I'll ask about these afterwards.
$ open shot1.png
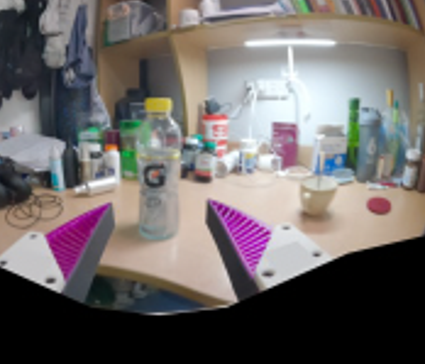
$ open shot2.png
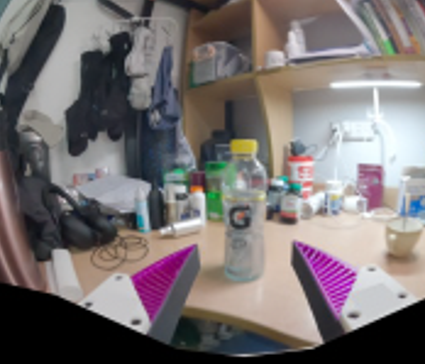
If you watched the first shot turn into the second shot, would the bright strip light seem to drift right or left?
right
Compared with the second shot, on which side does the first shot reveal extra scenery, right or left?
right
